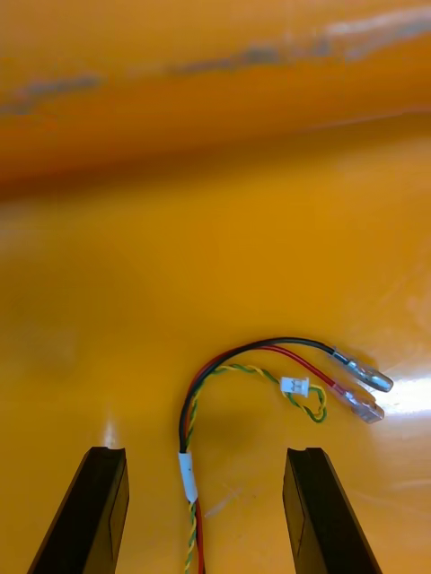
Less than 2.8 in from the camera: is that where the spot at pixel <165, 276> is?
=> No
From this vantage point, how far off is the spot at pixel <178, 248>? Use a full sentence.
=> The estimated depth of the spot at pixel <178, 248> from the camera is 11 cm.
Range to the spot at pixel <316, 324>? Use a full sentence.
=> The z-distance from the camera to the spot at pixel <316, 324> is 12 cm.
